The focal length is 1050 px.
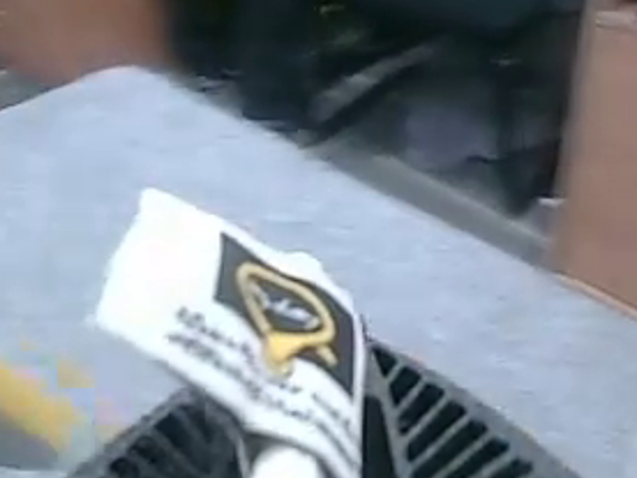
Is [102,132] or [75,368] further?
[102,132]

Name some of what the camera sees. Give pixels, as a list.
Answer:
- yellow-and-black label [255, 315]

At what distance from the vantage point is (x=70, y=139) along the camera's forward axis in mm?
685

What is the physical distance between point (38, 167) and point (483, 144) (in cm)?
126.9

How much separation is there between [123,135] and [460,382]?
297 mm

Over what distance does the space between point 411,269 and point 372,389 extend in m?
0.47

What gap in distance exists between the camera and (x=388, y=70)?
2.04 metres

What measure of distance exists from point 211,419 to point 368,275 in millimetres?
471

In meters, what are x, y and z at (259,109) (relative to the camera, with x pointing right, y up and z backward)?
(-0.108, 0.237, -1.910)

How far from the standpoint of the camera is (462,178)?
1774 mm

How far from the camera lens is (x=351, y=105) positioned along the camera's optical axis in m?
1.94

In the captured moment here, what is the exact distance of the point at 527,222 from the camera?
1672mm

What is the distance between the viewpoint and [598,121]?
1.25 metres

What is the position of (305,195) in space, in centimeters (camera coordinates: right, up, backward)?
(-0.8, 2.7, -64.7)

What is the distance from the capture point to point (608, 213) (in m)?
1.29

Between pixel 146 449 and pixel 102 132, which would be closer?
pixel 146 449

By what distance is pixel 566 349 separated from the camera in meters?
0.55
